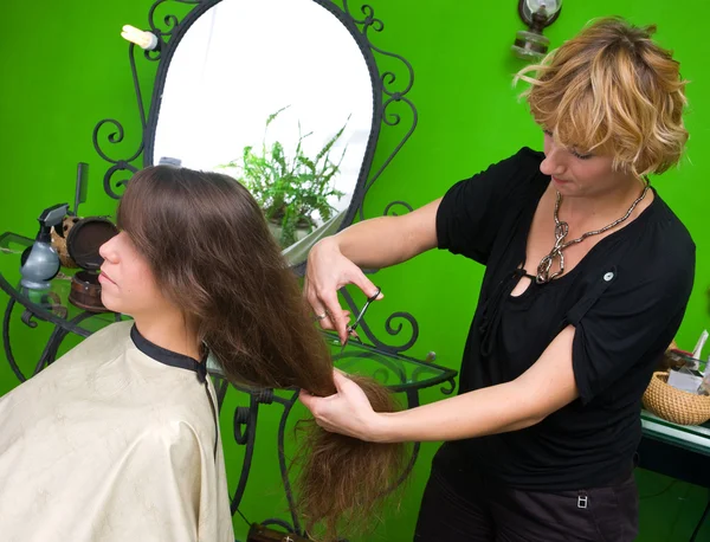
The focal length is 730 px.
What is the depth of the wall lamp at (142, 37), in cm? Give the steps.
Edges: (120, 31), (158, 45)
Real size ≈ 11.5 cm
Size in pixels = √((158 - 120)² + (45 - 31)²) = 40 px
Distance from the camera = focal length × real size / size in pixels = 730 × 11.5 / 40 = 209.9 cm
